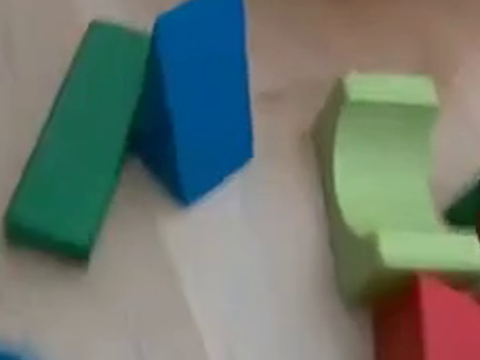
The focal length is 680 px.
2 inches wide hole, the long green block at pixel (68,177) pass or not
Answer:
Yes
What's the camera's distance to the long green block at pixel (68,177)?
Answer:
It's 18.7 centimetres away.
